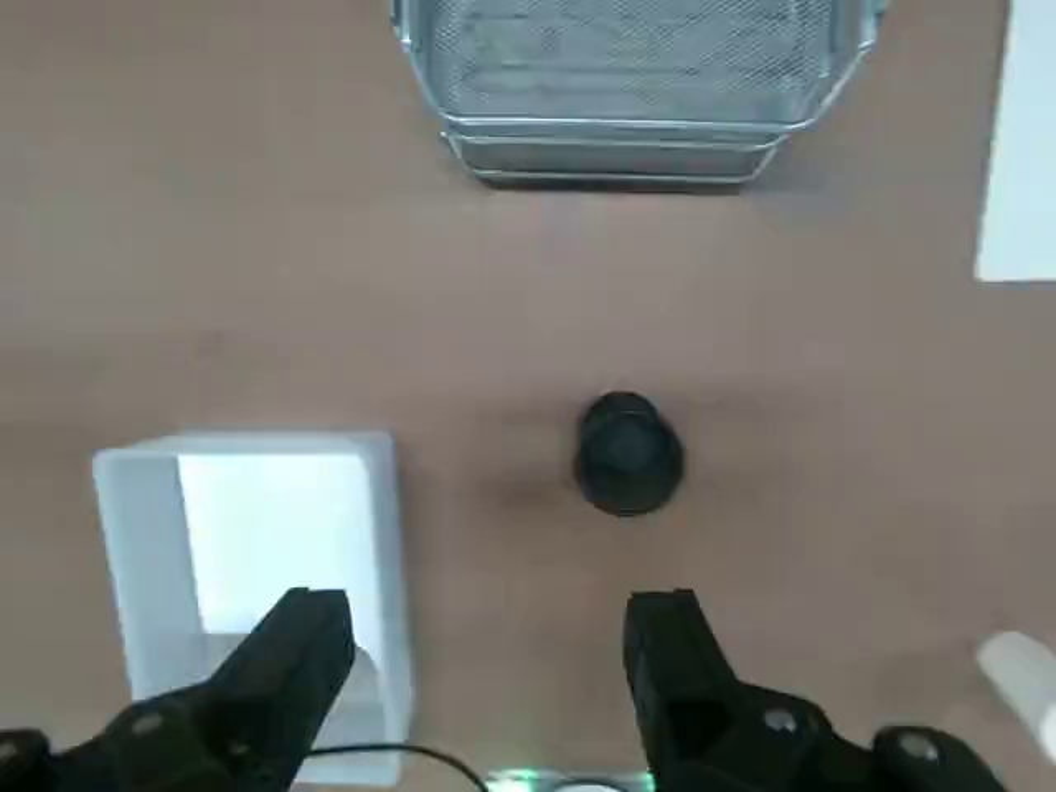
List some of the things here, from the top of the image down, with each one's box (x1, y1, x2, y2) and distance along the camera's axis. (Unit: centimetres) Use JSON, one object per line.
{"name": "black cylindrical object", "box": [574, 391, 685, 516], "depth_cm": 50.0}
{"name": "white plastic bin", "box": [94, 432, 412, 785], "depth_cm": 65.0}
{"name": "white flat panel", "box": [178, 454, 378, 634], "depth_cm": 64.5}

